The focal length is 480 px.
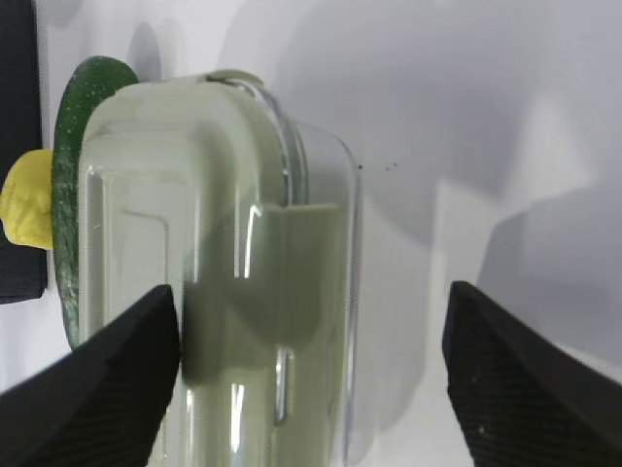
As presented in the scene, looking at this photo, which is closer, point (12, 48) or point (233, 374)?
point (233, 374)

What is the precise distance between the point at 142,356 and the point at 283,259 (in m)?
0.036

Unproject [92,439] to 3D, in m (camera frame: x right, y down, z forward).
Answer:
(-0.035, 0.036, 0.077)

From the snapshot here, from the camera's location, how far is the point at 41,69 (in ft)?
1.159

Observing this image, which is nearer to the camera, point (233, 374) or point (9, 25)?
point (233, 374)

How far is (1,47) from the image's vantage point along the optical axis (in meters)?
0.334

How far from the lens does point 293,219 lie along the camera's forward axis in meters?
0.112

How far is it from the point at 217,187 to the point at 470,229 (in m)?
0.071

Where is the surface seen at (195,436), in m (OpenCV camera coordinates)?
(-0.029, 0.055, 0.120)

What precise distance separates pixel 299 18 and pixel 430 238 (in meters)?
0.092

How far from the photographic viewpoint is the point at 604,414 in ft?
0.219

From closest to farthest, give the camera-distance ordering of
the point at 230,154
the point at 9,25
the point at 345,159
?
the point at 230,154 → the point at 345,159 → the point at 9,25

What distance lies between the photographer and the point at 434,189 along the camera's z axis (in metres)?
0.140

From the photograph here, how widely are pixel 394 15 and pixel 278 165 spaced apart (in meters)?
0.069

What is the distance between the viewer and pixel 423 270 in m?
0.145

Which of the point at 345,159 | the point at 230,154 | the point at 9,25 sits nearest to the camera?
the point at 230,154

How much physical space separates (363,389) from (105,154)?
0.113 metres

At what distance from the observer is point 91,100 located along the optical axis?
22.6cm

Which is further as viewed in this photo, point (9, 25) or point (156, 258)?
point (9, 25)

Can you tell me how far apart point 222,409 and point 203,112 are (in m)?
0.071

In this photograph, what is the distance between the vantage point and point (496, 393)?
93 millimetres

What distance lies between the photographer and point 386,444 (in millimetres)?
159

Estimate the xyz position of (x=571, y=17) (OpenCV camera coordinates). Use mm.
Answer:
(61, -46, 113)
